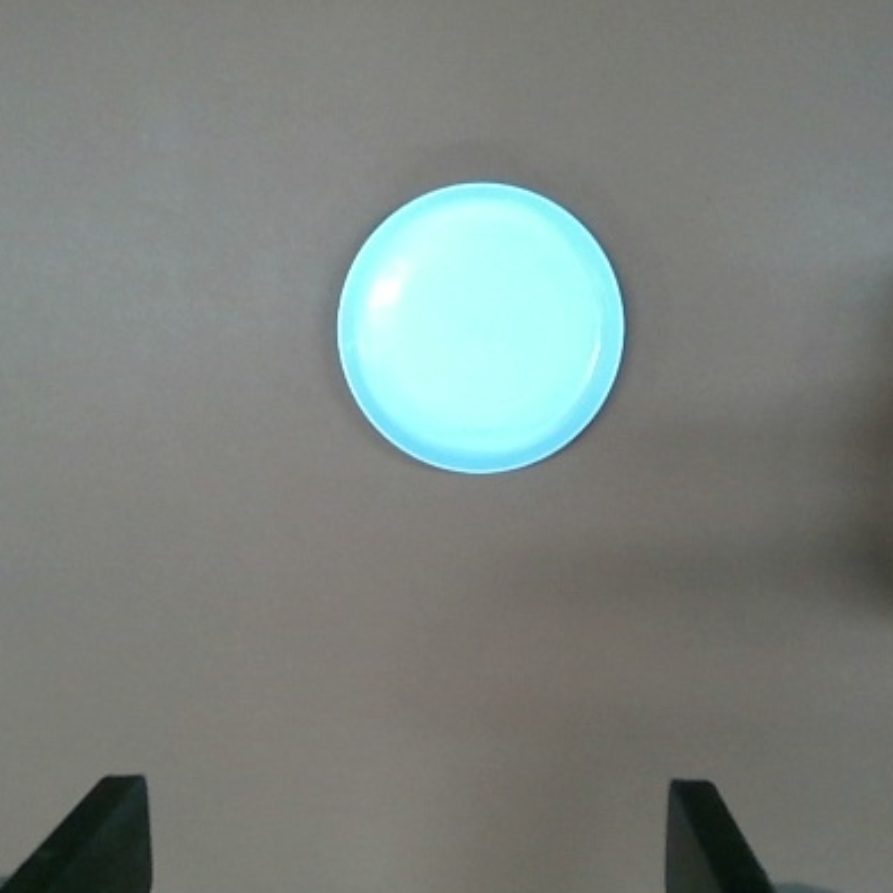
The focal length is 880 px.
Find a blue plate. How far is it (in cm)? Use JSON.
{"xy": [483, 295], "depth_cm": 57.9}
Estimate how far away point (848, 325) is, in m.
0.584
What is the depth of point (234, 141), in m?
0.568
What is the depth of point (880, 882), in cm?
65.6
